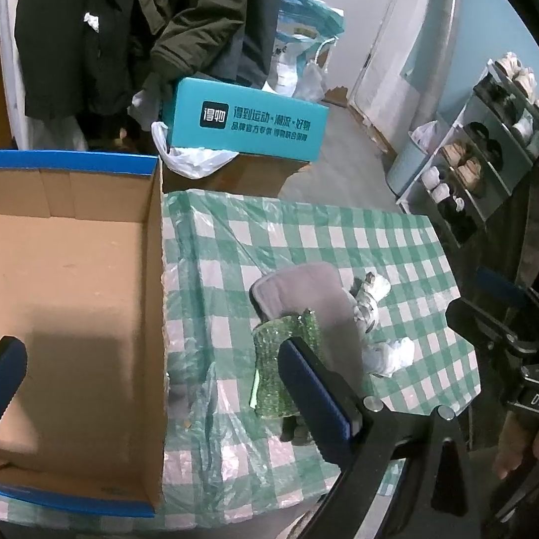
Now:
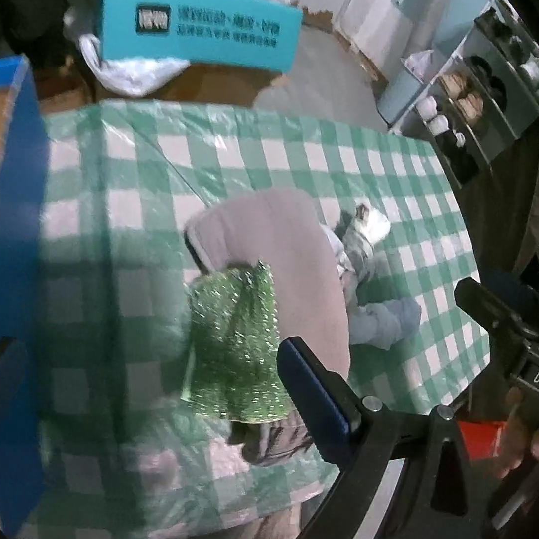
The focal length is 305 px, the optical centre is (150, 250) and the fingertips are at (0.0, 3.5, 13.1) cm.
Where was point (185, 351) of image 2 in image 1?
[252, 373]
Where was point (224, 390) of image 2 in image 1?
[279, 401]
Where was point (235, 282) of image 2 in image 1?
[289, 324]
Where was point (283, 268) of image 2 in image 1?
[320, 317]
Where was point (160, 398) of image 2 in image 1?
[236, 405]
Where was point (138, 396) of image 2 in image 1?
[222, 403]
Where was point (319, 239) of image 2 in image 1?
[343, 298]
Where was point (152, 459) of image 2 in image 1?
[231, 451]
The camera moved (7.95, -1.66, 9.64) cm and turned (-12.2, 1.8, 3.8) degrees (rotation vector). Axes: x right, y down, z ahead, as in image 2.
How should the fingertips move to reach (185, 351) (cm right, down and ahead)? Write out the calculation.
In image 1: (252, 373)
Lens distortion: too large to triangulate
Depth by eye ≈ 21.9 cm
Right of the camera ≈ 2.6 cm
Down from the camera ≈ 7.6 cm
Offset = (right, down, depth) − fingertips = (2.6, 7.6, 21.9) − (0.0, 3.5, 13.1) = (2.6, 4.1, 8.8) cm
Between the fingers? no
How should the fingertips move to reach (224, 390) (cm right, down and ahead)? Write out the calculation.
In image 1: (279, 401)
Lens distortion: too large to triangulate
Depth by eye ≈ 18.2 cm
Right of the camera ≈ 4.9 cm
Down from the camera ≈ 9.3 cm
Offset = (right, down, depth) − fingertips = (4.9, 9.3, 18.2) − (0.0, 3.5, 13.1) = (4.9, 5.8, 5.1) cm
Between the fingers? no
